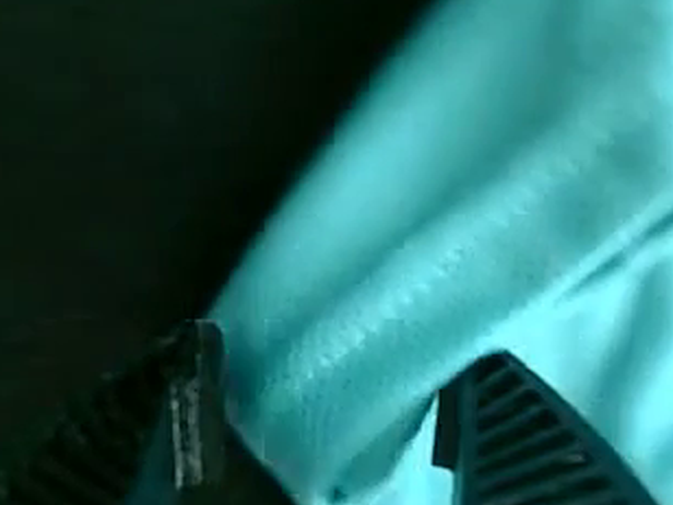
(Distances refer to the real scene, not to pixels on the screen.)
- dist the spot at x=521, y=285 to the spot at x=462, y=307: 8mm
- depth reading for the spot at x=272, y=394: 136mm
- the spot at x=272, y=394 → the spot at x=350, y=141 length: 36mm
- depth separation the spot at x=123, y=486 to the spot at x=202, y=254: 45mm
- distance the spot at x=31, y=501 to the spot at x=123, y=486: 9mm
- depth at the spot at x=31, y=501: 96mm
